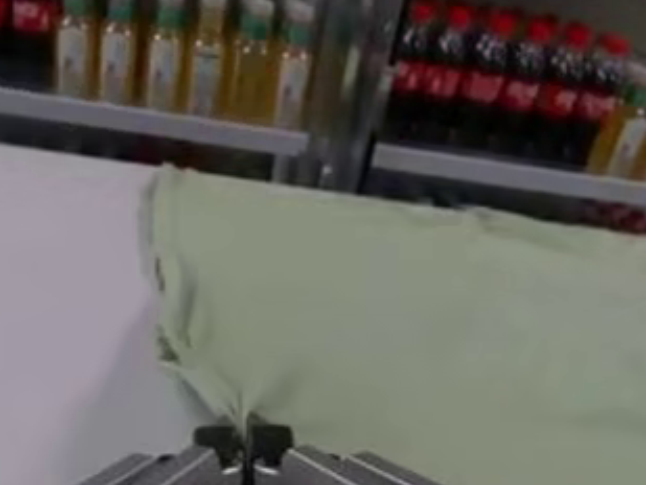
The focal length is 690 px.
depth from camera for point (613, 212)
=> 1.586 m
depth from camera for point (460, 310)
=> 0.492 m
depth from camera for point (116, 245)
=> 0.459 m
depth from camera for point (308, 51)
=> 1.169 m
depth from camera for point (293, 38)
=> 1.155 m
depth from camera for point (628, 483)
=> 0.348 m
